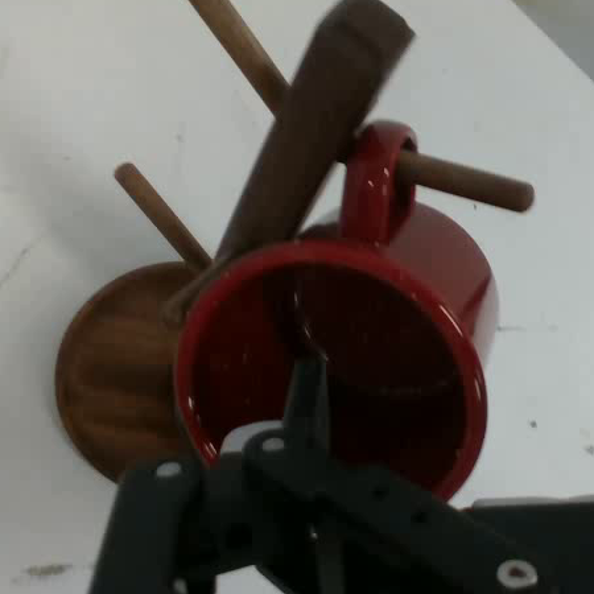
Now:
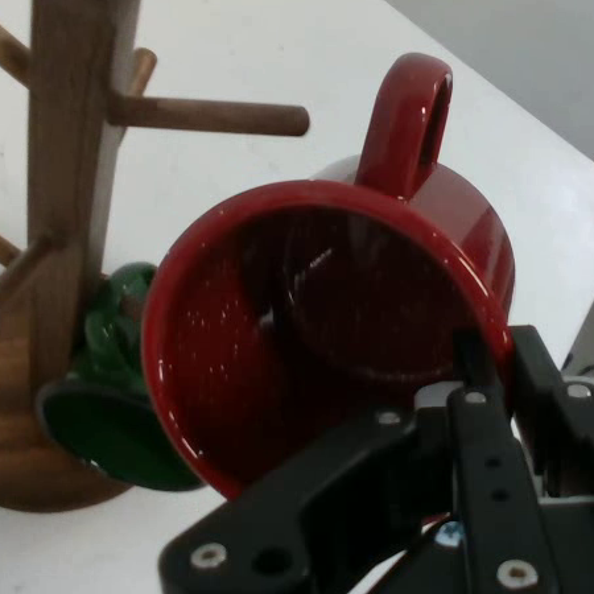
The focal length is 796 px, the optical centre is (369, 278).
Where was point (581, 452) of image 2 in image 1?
on the gripper
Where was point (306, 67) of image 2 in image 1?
[456, 96]
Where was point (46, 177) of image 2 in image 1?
[265, 197]
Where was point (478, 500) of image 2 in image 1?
on the gripper
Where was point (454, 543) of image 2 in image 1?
on the gripper
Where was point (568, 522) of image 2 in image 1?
on the gripper
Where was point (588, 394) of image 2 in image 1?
on the gripper
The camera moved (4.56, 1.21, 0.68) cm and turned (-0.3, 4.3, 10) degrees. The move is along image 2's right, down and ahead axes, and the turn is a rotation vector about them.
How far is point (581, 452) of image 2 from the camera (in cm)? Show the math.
Match in image 1: it moves with the camera, so can't triangulate
Depth ~ 13.2 cm
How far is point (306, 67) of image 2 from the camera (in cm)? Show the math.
Match in image 1: (456, 96)
Lens distortion: small
With the camera's turn undone = (456, 96) rotated by (0.3, -4.3, -10) degrees = (363, 85)
Shift in x = 363 - 306 = 57 px
Pixels from centre = 363 - 369 = -6 px
Depth = (focal length * move right - pixels from centre * move ahead) / shift = (796 * 4.56 - (-6) * 0.68) / 57 = (3629.76 - (-4.08)) / 57 = 3633.84 / 57 = 63.8 cm
